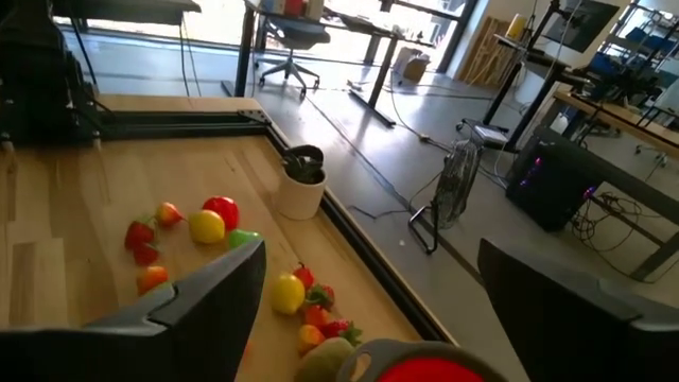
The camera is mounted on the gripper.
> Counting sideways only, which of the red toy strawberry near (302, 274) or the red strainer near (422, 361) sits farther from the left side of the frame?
the red strainer
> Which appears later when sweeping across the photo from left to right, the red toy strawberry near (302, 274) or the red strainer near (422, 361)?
the red strainer
